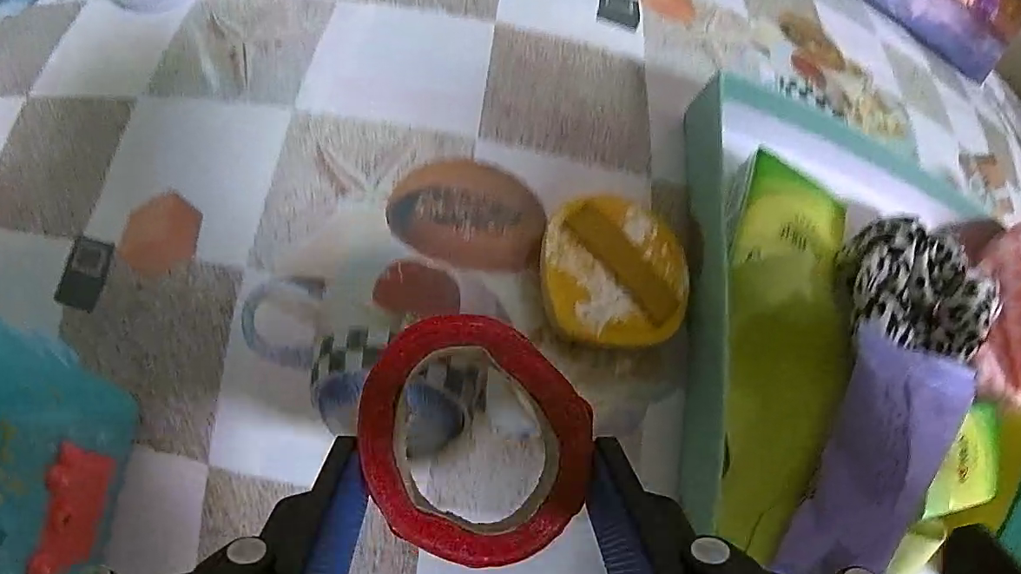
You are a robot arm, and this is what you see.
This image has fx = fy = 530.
<question>For a two-finger grasp, how wide is the red ribbon roll at column 505, row 542 (mm)? Digits only.</question>
<answer>56</answer>
<question>Along the viewing direction, how far away is the red ribbon roll at column 505, row 542 (mm)? Digits only.</question>
<answer>109</answer>
<question>What's the distance from my viewpoint to the purple pouch at column 905, row 405 (mm)? Digits only.</question>
<answer>118</answer>
